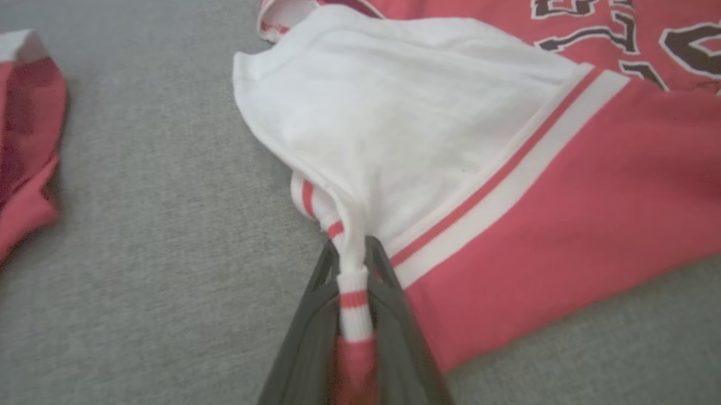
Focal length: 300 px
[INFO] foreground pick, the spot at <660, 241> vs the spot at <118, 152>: spot at <660, 241>
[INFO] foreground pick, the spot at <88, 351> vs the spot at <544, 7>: spot at <88, 351>
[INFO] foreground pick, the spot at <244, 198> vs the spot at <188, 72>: spot at <244, 198>
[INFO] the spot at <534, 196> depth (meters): 0.104
